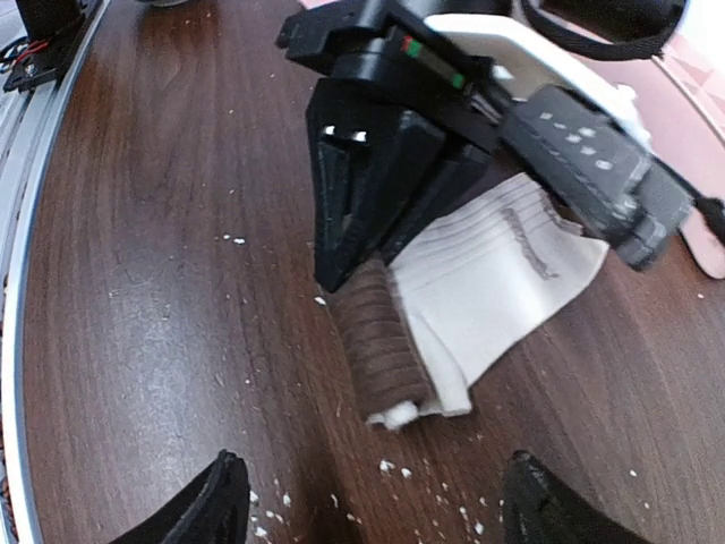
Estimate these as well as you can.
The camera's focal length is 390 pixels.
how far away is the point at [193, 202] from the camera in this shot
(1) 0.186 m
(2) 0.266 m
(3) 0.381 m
1
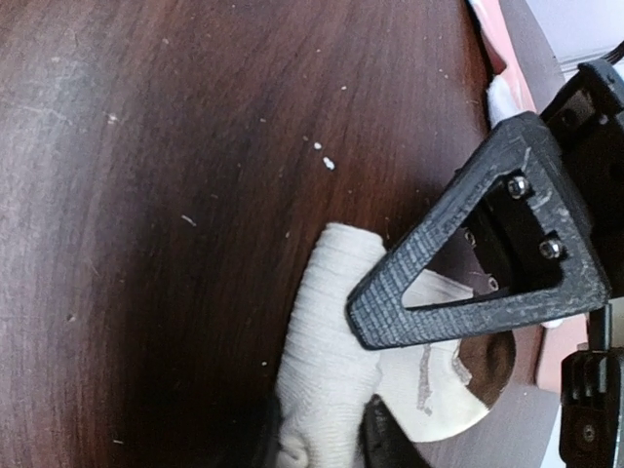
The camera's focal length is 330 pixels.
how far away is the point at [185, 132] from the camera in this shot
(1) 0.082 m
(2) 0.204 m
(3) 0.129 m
1
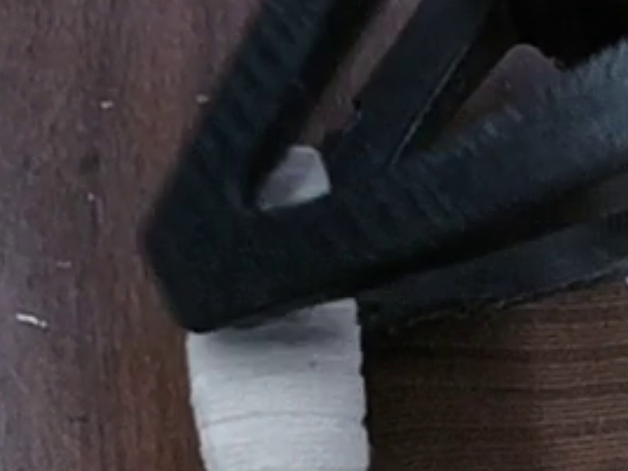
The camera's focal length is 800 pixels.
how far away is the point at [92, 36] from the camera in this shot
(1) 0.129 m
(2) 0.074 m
1
